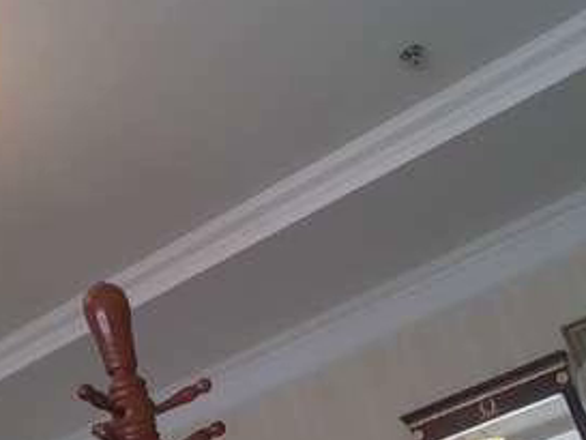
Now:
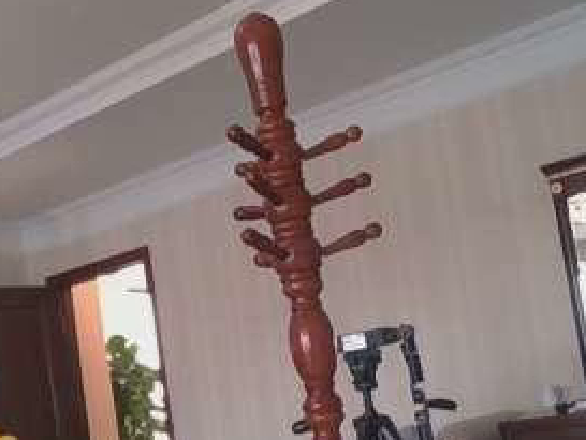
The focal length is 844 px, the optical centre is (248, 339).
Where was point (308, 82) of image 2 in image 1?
[173, 357]
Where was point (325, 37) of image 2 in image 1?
[184, 314]
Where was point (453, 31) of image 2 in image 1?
[303, 301]
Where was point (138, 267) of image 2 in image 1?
out of view
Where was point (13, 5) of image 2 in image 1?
out of view
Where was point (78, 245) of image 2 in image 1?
out of view
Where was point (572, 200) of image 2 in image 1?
out of view
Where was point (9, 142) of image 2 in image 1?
out of view
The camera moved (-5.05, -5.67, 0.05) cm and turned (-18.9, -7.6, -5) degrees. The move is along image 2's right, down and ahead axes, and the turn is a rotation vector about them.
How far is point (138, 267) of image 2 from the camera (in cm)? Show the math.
Same point in image 1: out of view, so can't triangulate
Depth by eye: about 511.4 cm
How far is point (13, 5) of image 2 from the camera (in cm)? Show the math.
Same point in image 1: out of view, so can't triangulate
Depth by eye: about 305.4 cm
